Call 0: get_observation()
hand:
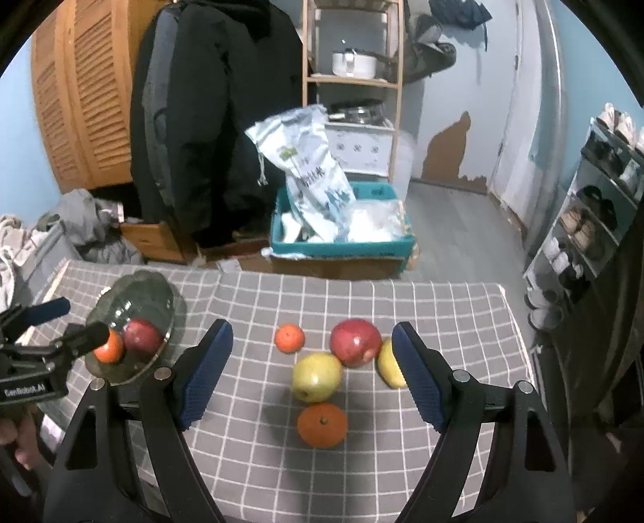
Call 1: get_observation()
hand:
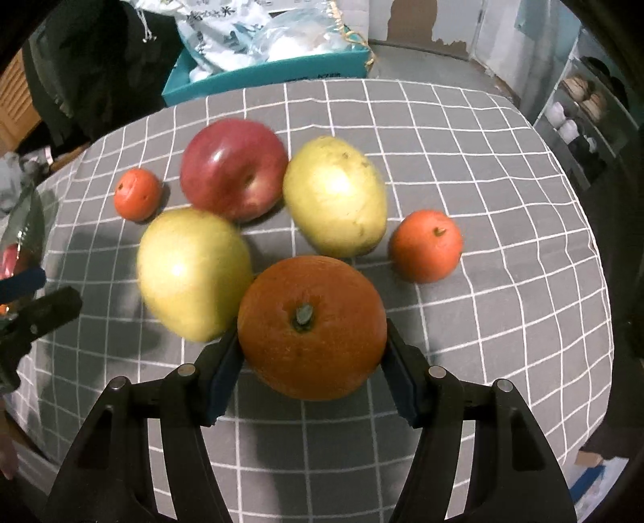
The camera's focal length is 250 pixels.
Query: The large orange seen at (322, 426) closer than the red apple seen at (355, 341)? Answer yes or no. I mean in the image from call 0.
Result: Yes
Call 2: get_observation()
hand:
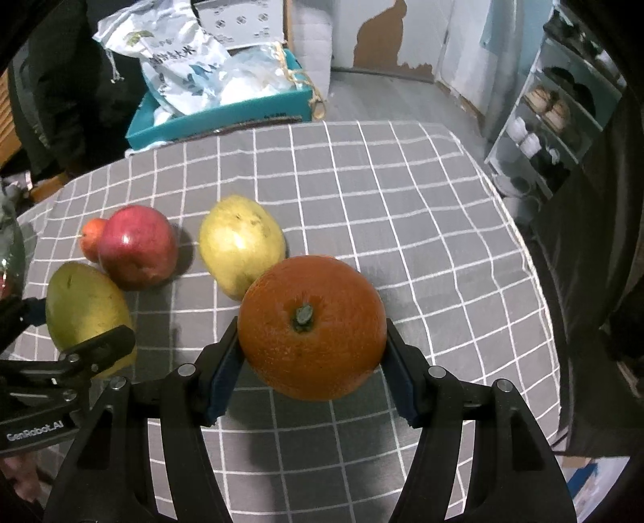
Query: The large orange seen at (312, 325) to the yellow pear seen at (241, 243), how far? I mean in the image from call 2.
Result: Approx. 9.1 cm
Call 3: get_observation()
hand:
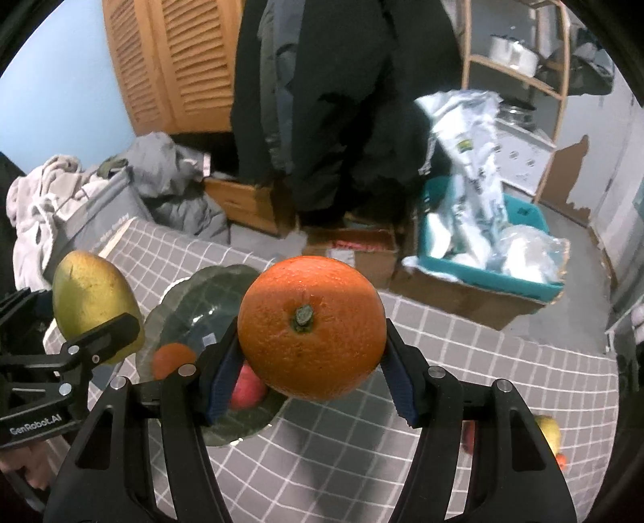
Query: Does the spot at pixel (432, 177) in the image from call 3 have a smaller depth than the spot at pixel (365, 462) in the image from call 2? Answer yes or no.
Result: No
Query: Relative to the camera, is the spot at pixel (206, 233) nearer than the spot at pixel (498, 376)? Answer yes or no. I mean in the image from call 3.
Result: No
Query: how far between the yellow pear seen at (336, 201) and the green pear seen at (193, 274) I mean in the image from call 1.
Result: Approx. 7.9 cm
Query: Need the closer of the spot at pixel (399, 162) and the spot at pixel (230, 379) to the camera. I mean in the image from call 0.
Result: The spot at pixel (230, 379)
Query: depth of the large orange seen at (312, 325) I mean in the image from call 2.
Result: Approx. 8.0 cm
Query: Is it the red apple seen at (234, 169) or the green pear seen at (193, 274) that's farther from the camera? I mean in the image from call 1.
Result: The red apple
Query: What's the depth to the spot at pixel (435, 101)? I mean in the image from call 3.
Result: Approx. 30.8 cm
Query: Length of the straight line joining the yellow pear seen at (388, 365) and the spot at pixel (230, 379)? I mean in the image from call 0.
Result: Approx. 23.2 cm
